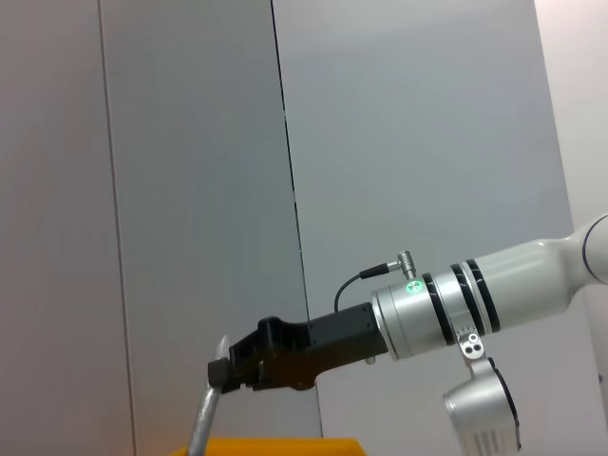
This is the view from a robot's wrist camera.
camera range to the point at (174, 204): 67.9 centimetres
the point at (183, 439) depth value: 63.2 centimetres
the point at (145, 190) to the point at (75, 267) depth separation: 10.4 centimetres
